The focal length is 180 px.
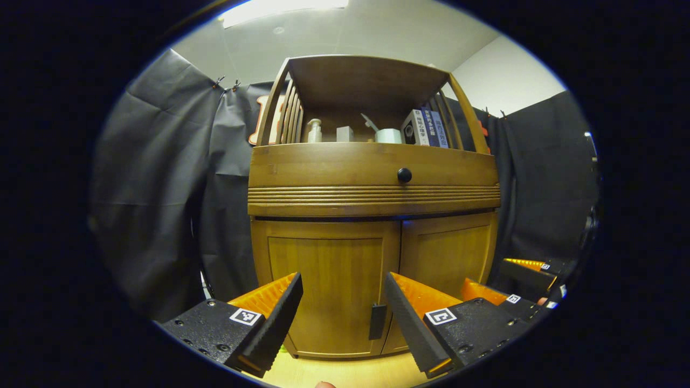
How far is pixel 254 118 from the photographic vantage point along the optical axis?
0.658 m

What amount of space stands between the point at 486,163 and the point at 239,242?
82.5 cm

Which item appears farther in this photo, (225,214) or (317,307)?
(225,214)

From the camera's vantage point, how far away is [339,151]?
26.8 centimetres

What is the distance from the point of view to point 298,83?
502mm

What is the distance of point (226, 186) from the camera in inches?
22.24

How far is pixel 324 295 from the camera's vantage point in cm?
26.2

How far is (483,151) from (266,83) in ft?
3.357

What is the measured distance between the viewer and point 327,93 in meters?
0.570

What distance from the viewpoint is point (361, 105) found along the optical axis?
645 mm

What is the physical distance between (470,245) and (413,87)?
618 millimetres

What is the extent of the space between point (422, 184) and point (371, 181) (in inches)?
3.52

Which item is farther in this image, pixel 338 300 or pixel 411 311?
pixel 338 300

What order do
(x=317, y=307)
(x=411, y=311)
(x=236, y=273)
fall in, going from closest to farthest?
(x=411, y=311), (x=317, y=307), (x=236, y=273)

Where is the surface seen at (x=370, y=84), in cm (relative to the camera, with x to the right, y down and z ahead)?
(9.6, -46.6, 50.5)

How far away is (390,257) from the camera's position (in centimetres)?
26.6

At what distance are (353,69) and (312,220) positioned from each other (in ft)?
1.827

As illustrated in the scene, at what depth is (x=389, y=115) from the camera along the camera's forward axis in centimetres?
65.6

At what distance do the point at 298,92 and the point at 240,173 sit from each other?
439mm

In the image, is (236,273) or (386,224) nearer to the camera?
(386,224)

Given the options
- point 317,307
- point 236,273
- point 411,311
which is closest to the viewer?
point 411,311

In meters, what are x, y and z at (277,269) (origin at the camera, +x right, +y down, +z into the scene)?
(-0.116, 0.145, 0.260)

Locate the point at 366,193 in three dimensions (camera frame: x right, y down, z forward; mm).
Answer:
(36, -4, 265)
